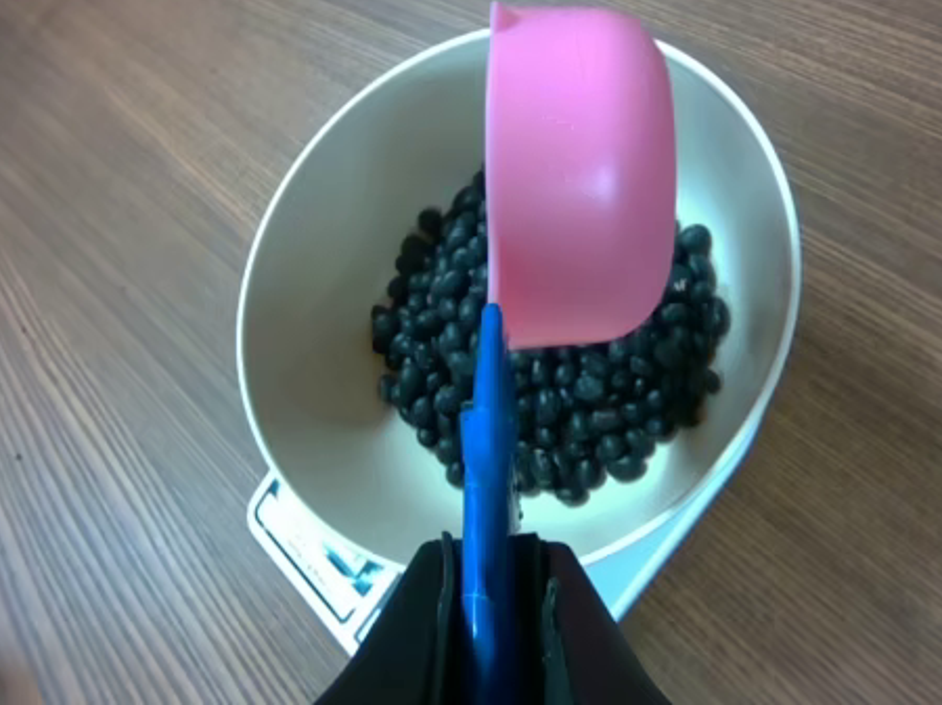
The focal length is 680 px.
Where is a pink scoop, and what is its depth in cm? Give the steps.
Pixel: (578, 76)
Opposite edges: (580, 9), (580, 342)
Size in the image = 342 − 9 = 333 px
Physical size ≈ 6.8 cm
Distance = focal length × physical size ÷ size in the image = 680 × 6.8 ÷ 333 = 13.9 cm
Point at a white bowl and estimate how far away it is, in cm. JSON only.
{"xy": [392, 153], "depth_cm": 24.6}
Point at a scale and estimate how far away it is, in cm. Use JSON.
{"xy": [342, 580], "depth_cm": 27.4}
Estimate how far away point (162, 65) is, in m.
0.448
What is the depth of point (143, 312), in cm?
38.6
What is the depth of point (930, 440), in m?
0.229
